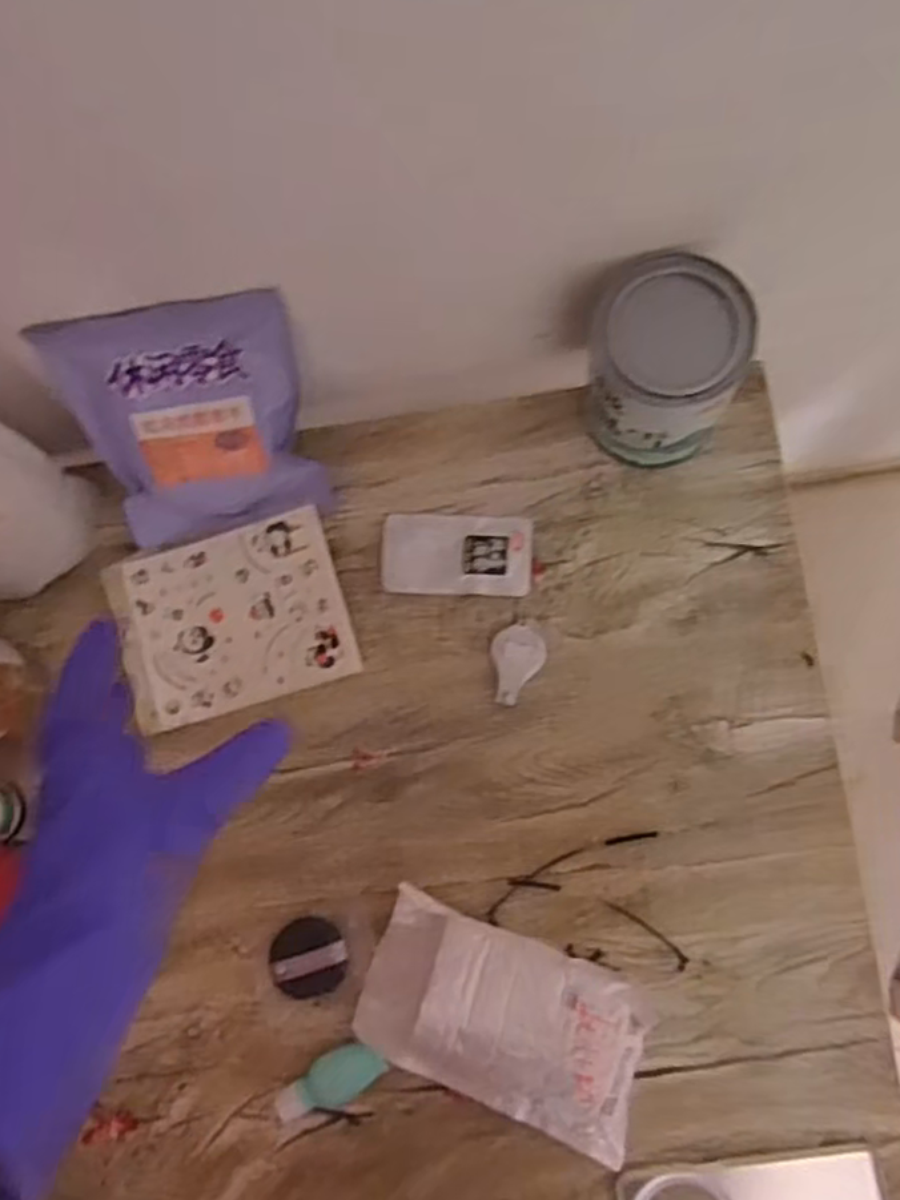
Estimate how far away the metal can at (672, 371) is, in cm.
59.1
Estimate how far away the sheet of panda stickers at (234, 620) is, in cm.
65.6
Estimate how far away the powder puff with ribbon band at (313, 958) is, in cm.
61.1
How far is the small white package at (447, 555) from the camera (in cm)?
64.9
